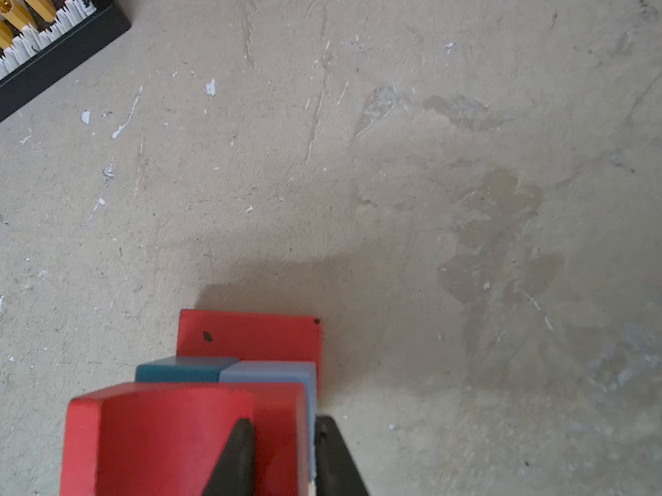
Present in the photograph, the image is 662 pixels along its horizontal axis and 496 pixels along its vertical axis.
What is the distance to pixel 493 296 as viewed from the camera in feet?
0.556

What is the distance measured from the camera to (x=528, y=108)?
7.18 inches

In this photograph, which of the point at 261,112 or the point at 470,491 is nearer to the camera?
the point at 470,491

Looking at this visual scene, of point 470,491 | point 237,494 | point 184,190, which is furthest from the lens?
point 184,190

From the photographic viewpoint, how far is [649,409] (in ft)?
0.533

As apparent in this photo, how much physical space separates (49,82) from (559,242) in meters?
0.266

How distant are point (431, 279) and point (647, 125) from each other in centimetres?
11.1

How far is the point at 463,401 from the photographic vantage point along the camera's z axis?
163 mm

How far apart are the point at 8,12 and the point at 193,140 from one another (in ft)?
0.390

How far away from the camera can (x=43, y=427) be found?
164 millimetres

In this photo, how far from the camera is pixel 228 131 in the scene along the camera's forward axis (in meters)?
0.185

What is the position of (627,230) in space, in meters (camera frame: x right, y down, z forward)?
(0.119, -0.008, 0.173)

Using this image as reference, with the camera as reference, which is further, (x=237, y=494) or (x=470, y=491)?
(x=470, y=491)

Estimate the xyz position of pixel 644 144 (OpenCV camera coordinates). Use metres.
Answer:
(0.130, -0.042, 0.179)

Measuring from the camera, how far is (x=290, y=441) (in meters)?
0.089

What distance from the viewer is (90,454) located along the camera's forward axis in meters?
0.088

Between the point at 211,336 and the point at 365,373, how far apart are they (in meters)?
0.066

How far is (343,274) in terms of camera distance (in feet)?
0.565

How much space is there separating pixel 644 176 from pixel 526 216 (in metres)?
0.050

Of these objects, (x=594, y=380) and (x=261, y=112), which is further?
(x=261, y=112)

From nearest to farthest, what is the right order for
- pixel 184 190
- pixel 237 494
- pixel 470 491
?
pixel 237 494 < pixel 470 491 < pixel 184 190

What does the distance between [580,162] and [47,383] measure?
0.258m

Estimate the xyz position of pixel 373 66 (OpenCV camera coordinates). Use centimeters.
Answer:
(2.0, -8.5, 18.8)
